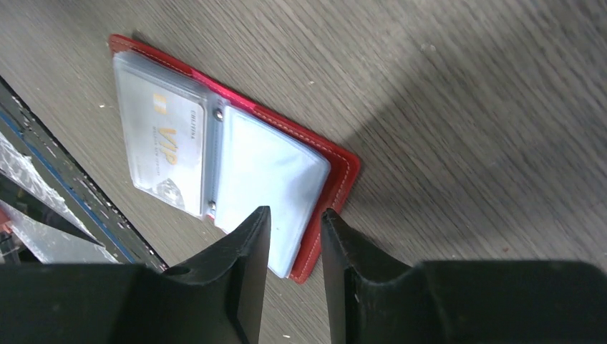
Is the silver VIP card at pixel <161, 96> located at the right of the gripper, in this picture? nope
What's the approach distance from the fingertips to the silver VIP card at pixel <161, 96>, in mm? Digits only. 54
